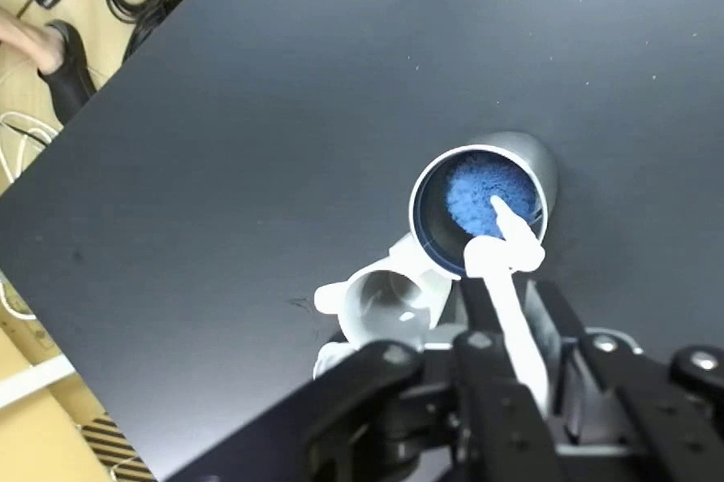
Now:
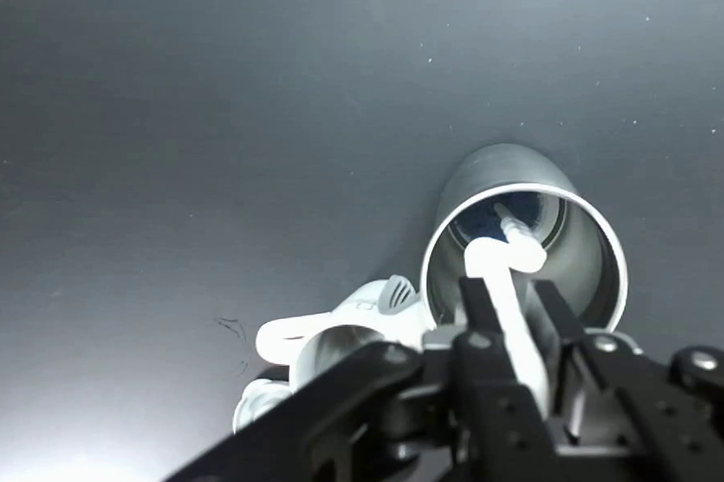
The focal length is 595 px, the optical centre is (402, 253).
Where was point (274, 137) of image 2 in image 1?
[309, 149]
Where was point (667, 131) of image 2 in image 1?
[612, 84]
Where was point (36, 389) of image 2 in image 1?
[164, 378]
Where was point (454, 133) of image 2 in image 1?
[443, 119]
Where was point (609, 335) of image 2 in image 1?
on the gripper
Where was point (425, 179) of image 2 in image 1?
[428, 160]
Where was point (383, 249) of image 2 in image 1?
[405, 221]
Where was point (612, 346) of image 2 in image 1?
on the gripper
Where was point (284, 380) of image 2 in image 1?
[344, 338]
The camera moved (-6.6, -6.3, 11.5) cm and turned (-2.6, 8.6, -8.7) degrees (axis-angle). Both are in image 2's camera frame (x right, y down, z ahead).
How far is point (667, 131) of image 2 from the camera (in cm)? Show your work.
Match in image 1: (612, 84)
Lens distortion: small
Corrected for the turn = (612, 84) rotated by (2.6, -8.6, 8.7) degrees = (542, 89)
Parallax in x = 542 - 667 = -125 px
Pixels from centre = 542 - 402 = 140 px
Depth = (focal length * move right - pixels from centre * move ahead) / parallax = (595 * (-6.6) - 140 * 11.5) / (-125) = (-3927 - 1610) / (-125) = -5537 / (-125) = 44.3 cm
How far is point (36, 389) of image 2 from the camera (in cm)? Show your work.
Match in image 1: (164, 378)
Lens distortion: small
Corrected for the turn = (164, 378) rotated by (2.6, -8.6, 8.7) degrees = (40, 312)
Parallax in y = 312 - 389 = -77 px
Pixels from centre = 312 - 253 = 59 px
Depth = (focal length * move down - pixels from centre * move ahead) / parallax = (595 * (-6.3) - 59 * 11.5) / (-77) = (-3748.5 - 678.5) / (-77) = -4427 / (-77) = 57.5 cm
